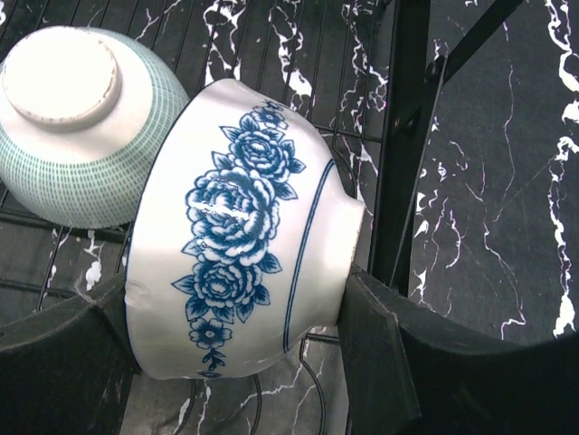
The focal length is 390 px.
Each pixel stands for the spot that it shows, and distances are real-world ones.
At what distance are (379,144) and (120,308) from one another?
0.729 ft

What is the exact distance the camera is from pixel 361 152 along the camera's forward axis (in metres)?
0.276

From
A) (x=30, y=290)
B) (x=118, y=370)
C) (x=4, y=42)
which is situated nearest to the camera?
(x=118, y=370)

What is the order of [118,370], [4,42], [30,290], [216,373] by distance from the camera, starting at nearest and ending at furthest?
[118,370] → [216,373] → [30,290] → [4,42]

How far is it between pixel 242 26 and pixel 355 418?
268 millimetres

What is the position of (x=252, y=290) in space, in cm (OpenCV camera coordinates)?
(-1.0, 2.0, 10.8)

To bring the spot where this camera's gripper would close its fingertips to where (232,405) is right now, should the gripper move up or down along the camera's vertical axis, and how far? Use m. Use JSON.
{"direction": "down", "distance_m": 0.088}

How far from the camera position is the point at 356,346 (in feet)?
0.343

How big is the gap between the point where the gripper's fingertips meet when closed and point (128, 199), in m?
0.084

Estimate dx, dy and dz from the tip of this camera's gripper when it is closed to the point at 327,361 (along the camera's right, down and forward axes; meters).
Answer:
(0.040, 0.067, 0.088)

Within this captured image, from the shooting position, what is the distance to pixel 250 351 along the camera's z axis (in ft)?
0.381

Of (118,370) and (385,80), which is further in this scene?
(385,80)

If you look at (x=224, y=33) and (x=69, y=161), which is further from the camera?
(x=224, y=33)

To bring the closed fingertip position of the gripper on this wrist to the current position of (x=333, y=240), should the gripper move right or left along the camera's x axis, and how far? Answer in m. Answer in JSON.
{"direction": "right", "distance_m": 0.030}

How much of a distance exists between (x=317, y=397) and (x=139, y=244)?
17.2 cm

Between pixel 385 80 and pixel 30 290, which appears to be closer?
pixel 30 290

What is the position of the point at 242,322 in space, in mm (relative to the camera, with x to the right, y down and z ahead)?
(-13, 30, 111)

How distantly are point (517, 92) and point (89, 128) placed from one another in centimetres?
30.6

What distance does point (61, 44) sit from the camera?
16.8cm

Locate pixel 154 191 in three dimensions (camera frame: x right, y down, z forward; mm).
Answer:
(-36, -7, 103)

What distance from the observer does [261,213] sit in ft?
0.353

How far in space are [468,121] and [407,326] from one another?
0.258 m

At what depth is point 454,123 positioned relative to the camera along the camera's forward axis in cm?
29.5

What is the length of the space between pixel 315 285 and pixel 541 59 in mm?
320

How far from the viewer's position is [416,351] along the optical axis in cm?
6.7

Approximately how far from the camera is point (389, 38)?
30.4cm

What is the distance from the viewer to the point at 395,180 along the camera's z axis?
8.67 inches
